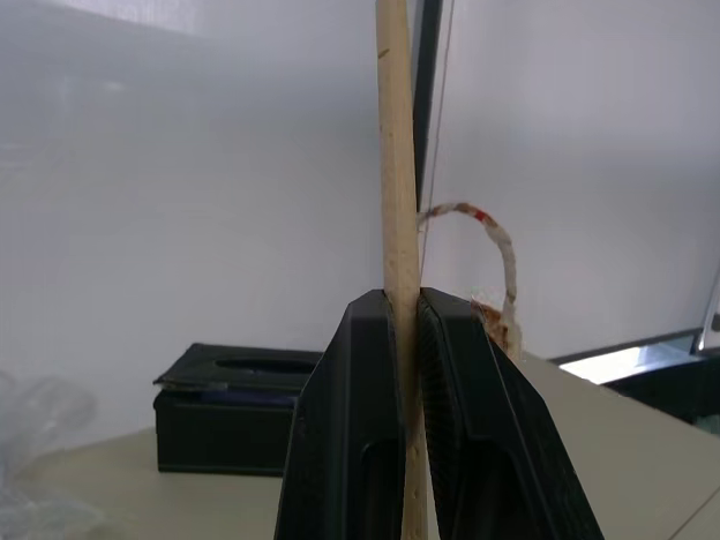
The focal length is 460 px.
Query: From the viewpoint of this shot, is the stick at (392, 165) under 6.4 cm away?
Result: no
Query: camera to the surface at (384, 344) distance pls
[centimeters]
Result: approximately 7.1 cm
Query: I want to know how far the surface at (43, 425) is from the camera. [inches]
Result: approximately 16.5 in
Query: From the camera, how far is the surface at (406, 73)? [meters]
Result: approximately 0.099 m
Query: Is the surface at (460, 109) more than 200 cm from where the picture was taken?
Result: no
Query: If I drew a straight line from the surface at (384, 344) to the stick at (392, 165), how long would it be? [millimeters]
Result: approximately 41 mm
